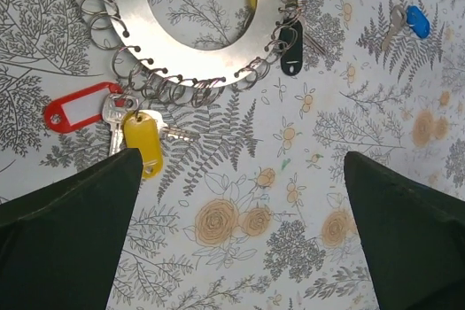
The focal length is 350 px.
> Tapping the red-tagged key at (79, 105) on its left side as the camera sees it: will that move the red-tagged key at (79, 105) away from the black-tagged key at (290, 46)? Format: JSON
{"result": "no"}
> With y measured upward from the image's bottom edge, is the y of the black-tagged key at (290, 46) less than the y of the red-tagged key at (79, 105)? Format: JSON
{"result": "no"}
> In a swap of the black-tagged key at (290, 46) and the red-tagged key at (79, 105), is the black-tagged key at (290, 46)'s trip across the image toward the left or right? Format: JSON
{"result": "left"}
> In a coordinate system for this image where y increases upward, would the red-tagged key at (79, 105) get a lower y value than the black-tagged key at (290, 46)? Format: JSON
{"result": "yes"}
